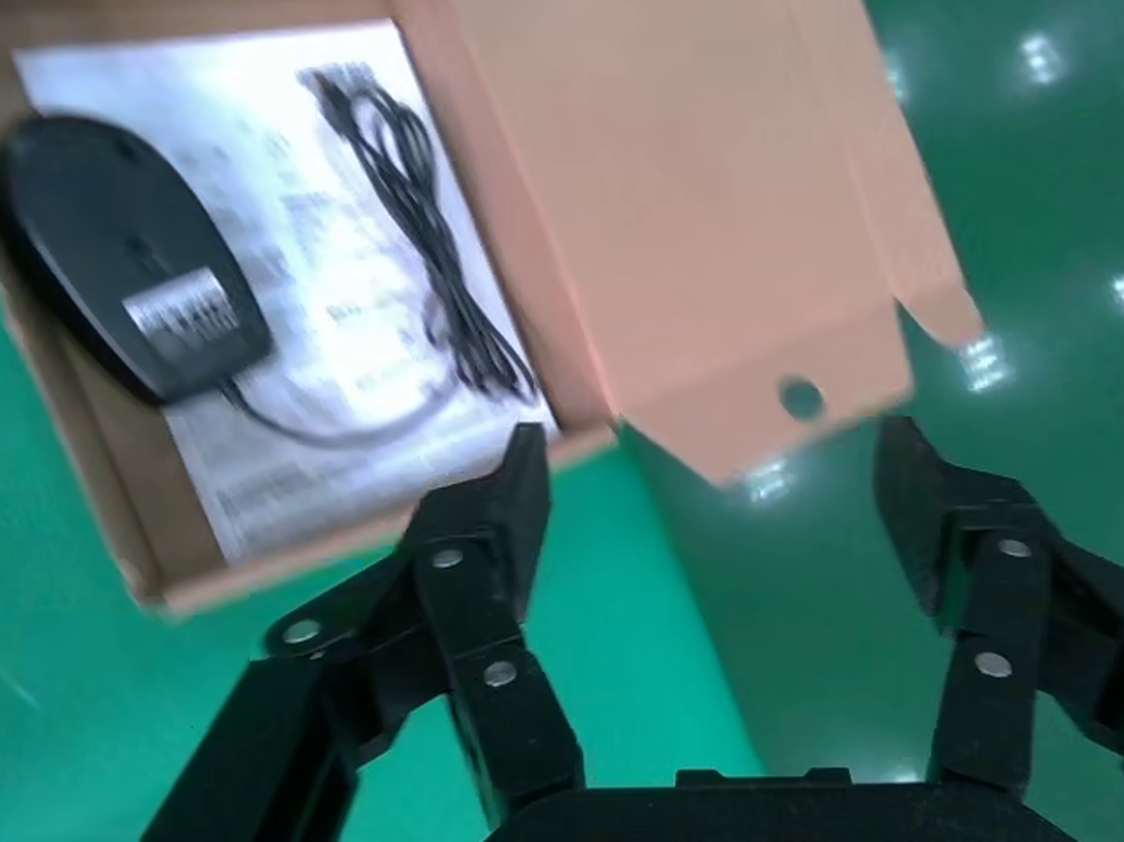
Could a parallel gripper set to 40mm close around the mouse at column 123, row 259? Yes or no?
No.
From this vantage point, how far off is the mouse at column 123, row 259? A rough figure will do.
Approximately 0.26m.
